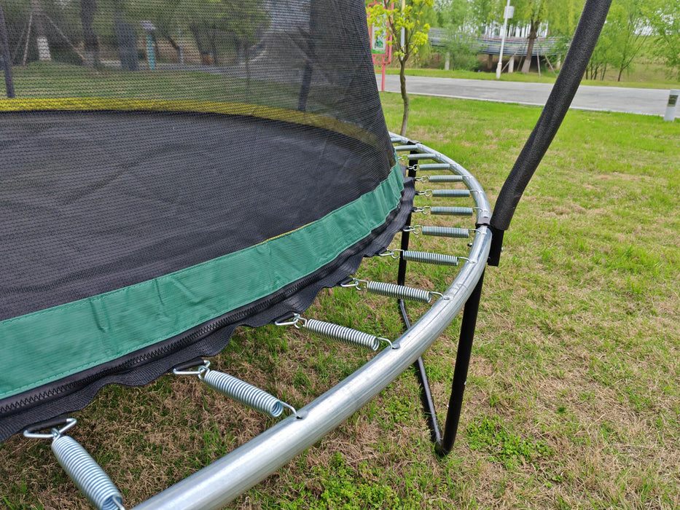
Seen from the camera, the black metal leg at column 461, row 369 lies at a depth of 246 centimeters.
